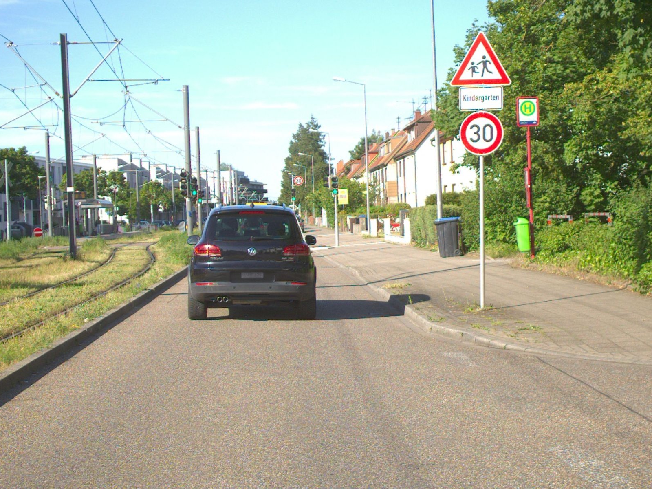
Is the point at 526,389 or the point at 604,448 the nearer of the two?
the point at 604,448

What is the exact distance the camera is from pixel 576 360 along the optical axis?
1438 centimetres

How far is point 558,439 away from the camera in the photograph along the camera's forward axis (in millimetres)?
9583

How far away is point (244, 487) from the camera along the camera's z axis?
25.8 feet

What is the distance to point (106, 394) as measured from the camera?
39.4 ft

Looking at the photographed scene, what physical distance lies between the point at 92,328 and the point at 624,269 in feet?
31.0

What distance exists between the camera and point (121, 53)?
4401cm

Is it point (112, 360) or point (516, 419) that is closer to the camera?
point (516, 419)

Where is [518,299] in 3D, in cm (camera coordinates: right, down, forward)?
(289, 82, 2100)

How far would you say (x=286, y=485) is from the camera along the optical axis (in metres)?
7.99

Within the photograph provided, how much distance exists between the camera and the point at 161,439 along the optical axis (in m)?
9.59

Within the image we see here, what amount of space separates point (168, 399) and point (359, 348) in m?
4.55

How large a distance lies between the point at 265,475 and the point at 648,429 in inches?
126

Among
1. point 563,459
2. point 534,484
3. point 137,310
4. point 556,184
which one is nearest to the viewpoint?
point 534,484

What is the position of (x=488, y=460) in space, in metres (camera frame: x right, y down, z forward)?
(1.03, 1.35, 8.83)

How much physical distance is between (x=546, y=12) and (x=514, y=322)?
34.3 feet

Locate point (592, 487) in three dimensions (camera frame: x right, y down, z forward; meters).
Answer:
(1.50, 1.36, 7.91)

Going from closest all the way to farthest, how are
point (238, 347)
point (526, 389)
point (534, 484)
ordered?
point (534, 484)
point (526, 389)
point (238, 347)

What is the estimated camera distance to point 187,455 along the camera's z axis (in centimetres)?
887

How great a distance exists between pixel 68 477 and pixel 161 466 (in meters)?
0.57

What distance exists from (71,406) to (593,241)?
16369 millimetres

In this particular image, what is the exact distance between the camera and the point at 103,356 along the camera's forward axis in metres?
15.1
